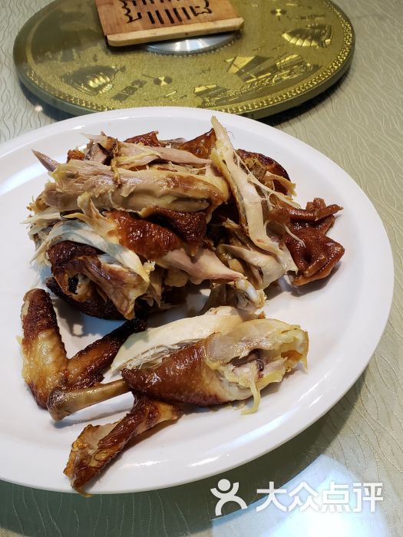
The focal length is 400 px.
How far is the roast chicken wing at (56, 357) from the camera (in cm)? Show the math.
Edges: (22, 327), (144, 327)
True size ≈ 7.6 cm
Apparent size = 144 - 22 = 122 px
Distance from the camera = focal length · true size / apparent size = 400 · 7.6 / 122 = 24.9 cm
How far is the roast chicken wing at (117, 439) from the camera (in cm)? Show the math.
Edges: (73, 489), (175, 405)
True size ≈ 6.8 cm
Apparent size = √((175 - 73)² + (489 - 405)²) = 132 px
Distance from the camera = focal length · true size / apparent size = 400 · 6.8 / 132 = 20.6 cm
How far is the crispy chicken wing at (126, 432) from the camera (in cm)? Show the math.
Edges: (71, 485), (169, 403)
True size ≈ 6.6 cm
Apparent size = √((169 - 71)² + (485 - 403)²) = 128 px
Distance from the camera = focal length · true size / apparent size = 400 · 6.6 / 128 = 20.6 cm
